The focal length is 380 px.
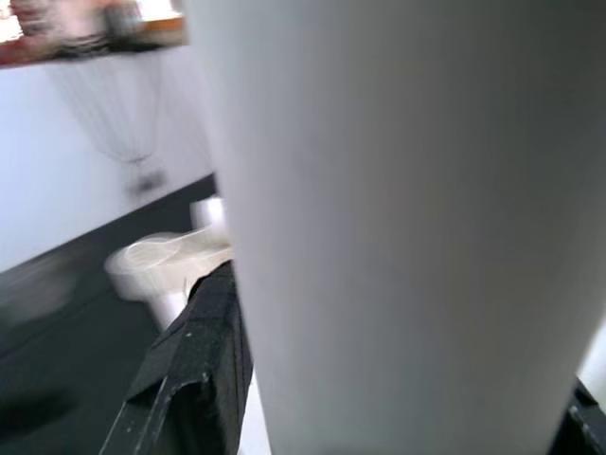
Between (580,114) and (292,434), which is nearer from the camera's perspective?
(580,114)

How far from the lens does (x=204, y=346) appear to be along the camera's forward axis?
0.213 ft

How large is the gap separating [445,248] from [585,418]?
40 millimetres

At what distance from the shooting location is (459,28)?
0.04m

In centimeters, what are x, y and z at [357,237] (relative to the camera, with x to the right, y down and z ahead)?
(0.7, 0.2, 4.9)

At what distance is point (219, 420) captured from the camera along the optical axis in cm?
6.3

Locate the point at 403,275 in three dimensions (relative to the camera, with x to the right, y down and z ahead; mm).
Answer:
(13, 7, 50)

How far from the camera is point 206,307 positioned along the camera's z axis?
0.07 metres

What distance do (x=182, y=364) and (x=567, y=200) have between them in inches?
2.39

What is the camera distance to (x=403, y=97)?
42mm

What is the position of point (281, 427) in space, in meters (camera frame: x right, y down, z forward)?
(-0.004, 0.034, 0.064)

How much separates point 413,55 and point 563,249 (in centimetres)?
3.2

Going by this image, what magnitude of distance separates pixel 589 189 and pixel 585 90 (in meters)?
0.01

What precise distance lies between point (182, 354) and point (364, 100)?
50mm

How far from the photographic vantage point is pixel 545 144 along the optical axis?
1.72 inches

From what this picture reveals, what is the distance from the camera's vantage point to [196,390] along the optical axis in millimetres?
60

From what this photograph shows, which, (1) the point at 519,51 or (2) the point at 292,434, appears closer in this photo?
(1) the point at 519,51

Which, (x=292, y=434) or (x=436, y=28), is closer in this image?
(x=436, y=28)

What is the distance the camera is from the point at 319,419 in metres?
0.06

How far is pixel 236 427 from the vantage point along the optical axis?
0.07m
